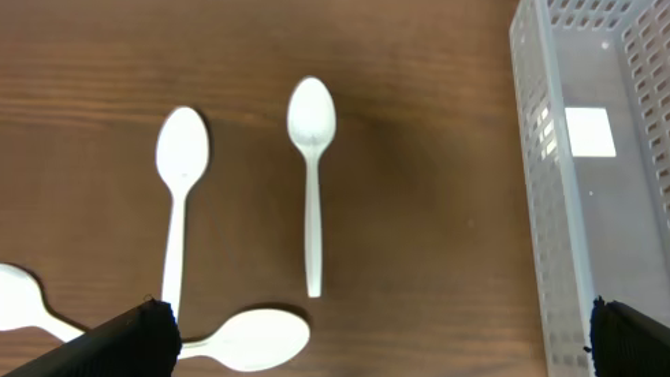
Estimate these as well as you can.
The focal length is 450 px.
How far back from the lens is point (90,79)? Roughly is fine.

38 cm

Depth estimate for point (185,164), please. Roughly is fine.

35 cm

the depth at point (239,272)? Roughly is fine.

32 cm

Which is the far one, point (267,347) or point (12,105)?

point (12,105)

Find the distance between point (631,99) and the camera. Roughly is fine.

36 cm

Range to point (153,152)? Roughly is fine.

36 cm

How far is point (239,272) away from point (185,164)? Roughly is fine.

9 cm

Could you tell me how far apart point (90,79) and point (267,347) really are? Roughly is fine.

26 cm

